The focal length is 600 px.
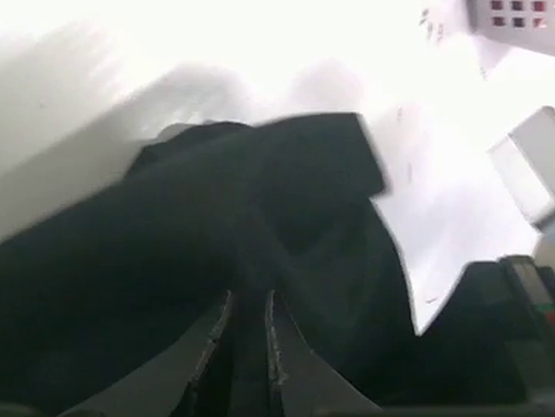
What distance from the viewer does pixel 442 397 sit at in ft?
0.71

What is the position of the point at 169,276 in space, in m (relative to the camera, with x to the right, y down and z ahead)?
(-0.030, 0.019, 0.165)

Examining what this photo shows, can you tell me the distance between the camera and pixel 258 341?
177 millimetres

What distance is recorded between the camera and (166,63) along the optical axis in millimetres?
207

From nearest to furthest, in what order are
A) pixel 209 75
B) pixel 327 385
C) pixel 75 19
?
1. pixel 327 385
2. pixel 75 19
3. pixel 209 75

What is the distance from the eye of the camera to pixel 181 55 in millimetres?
212

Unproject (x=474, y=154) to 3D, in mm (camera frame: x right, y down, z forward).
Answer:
(138, -38, 423)

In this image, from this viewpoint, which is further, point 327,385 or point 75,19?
point 75,19

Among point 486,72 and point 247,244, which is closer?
point 247,244

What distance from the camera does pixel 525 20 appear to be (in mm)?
360

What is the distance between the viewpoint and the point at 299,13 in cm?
26.0

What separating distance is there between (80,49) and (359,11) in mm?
156

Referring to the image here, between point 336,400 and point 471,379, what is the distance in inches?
5.51

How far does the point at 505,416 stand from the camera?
0.03 m

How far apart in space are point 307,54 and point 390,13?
7.5 cm

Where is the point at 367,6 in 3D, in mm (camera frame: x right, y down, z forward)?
(44, -99, 299)

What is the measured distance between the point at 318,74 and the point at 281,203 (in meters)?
0.12

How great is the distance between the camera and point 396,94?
0.33 meters

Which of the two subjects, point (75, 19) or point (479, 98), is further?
point (479, 98)

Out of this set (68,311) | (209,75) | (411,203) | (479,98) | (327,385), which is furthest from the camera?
(479,98)

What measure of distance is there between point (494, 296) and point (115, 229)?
5.11 inches

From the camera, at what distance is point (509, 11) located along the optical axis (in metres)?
0.36

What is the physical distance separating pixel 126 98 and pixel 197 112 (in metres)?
0.03
